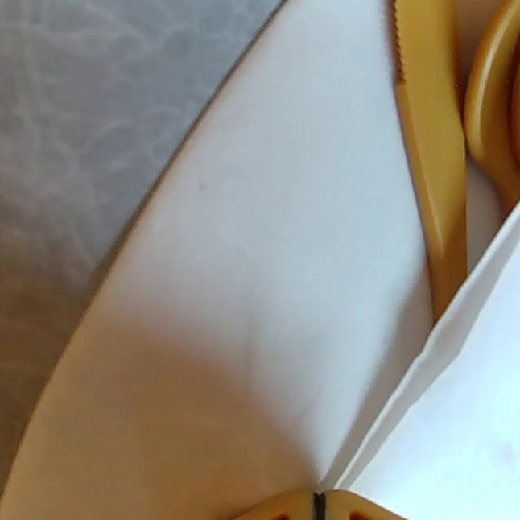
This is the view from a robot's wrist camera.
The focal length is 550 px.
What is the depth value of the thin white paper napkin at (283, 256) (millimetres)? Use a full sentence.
The range from the camera to the thin white paper napkin at (283, 256) is 74 millimeters.
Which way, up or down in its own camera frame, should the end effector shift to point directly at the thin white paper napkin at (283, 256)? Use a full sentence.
Aiming the end effector at the thin white paper napkin at (283, 256) requires, in the camera image, a move up.
